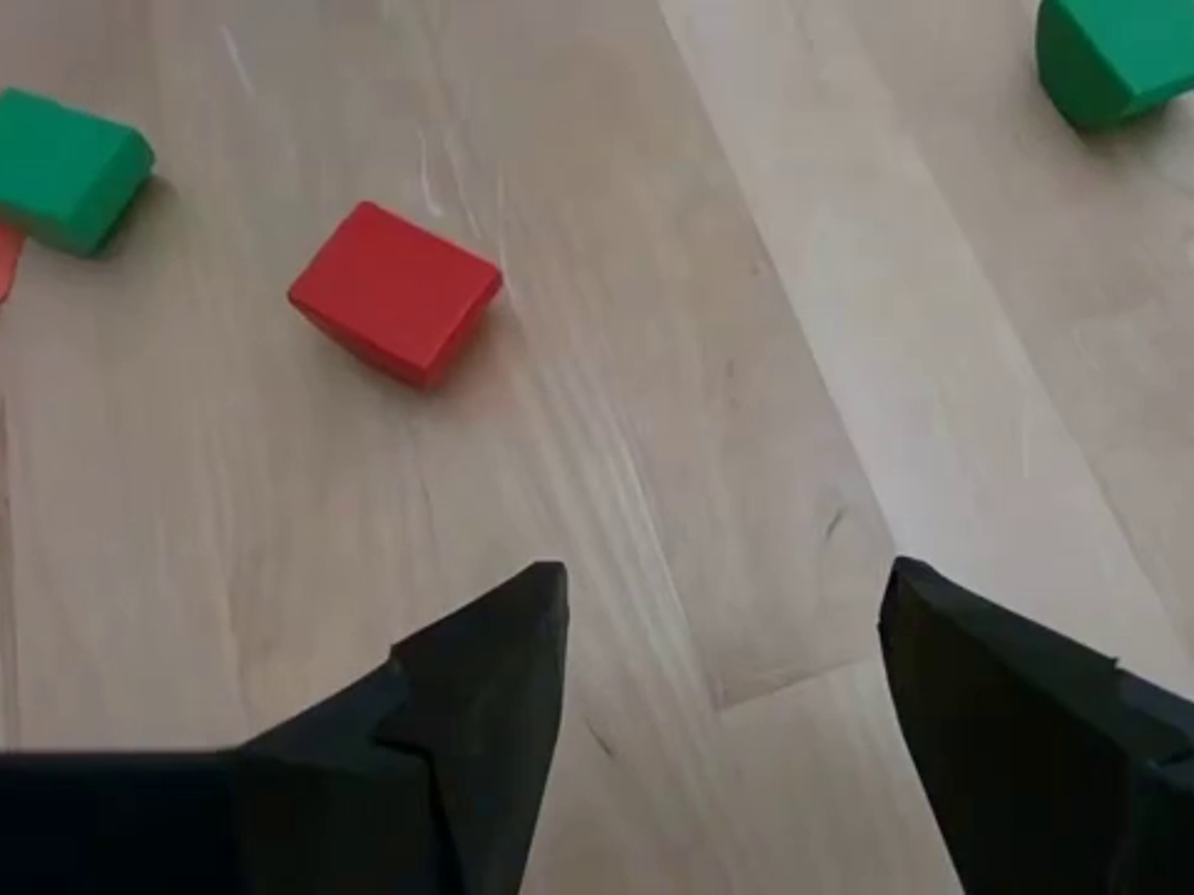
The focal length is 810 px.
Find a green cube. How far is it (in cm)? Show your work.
Location: (48, 162)
Edge pixels: (13, 225), (78, 113)
Size in pixels = sqrt((78 - 13)^2 + (225 - 113)^2) = 129 px
Real size ≈ 3.1 cm
Depth = focal length * real size / size in pixels = 810 * 3.1 / 129 = 19.5 cm
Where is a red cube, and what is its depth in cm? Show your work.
Location: (391, 289)
Edge pixels: (356, 354), (426, 234)
Size in pixels = sqrt((426 - 356)^2 + (354 - 234)^2) = 139 px
Real size ≈ 3.1 cm
Depth = focal length * real size / size in pixels = 810 * 3.1 / 139 = 18.1 cm
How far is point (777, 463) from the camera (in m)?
0.180
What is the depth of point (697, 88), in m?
0.217
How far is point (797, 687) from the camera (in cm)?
16.3
